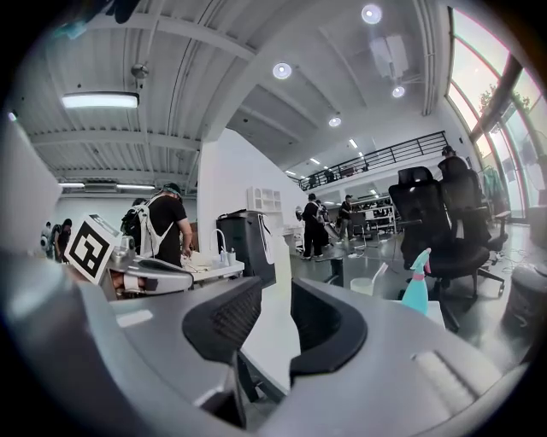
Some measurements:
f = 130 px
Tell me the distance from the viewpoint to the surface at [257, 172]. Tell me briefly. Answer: 351 cm or so.
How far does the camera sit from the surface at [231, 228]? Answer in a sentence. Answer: Its depth is about 166 cm.
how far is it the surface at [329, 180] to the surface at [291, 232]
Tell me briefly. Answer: About 426 cm apart.
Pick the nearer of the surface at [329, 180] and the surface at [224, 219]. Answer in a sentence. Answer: The surface at [224, 219] is nearer the lens.
